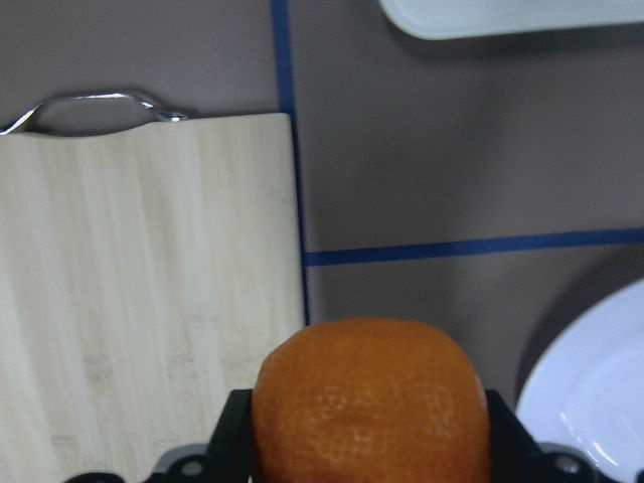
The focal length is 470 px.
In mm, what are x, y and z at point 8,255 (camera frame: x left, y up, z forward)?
(198, -7, 292)

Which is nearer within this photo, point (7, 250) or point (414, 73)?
point (414, 73)

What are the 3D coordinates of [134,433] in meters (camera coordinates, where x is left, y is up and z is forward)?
(0.133, -0.133, 0.327)

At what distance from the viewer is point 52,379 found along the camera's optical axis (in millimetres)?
316

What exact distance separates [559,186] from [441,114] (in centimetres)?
8.6

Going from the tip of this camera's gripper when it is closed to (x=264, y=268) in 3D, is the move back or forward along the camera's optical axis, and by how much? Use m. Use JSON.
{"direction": "forward", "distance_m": 0.139}

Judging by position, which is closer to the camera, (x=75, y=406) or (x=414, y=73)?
(x=414, y=73)

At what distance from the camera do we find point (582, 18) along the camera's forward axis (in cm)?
25.5

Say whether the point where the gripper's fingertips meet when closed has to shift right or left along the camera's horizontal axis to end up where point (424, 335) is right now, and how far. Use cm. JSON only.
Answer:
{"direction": "right", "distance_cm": 1.8}

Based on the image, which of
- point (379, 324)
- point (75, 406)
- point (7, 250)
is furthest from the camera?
point (75, 406)

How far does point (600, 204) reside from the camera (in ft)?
0.941

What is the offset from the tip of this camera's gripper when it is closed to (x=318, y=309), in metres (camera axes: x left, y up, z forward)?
(0.017, 0.013, 0.155)

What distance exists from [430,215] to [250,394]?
0.596ft

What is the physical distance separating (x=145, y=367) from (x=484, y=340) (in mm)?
228

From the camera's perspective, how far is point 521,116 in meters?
0.275

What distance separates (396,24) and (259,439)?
0.746ft

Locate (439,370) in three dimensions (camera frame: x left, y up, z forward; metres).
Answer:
(-0.032, -0.036, 0.132)

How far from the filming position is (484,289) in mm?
304

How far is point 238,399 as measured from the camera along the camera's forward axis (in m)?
0.144

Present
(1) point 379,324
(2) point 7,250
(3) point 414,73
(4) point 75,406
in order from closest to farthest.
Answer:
(1) point 379,324, (3) point 414,73, (2) point 7,250, (4) point 75,406

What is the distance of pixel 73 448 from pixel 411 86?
336 mm

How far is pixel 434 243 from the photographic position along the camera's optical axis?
0.298m

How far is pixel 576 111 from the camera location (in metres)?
0.273

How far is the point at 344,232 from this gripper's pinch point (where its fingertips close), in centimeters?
15.2

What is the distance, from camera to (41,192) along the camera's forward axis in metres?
0.280

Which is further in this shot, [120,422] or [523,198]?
[120,422]

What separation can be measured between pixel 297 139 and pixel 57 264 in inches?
6.67
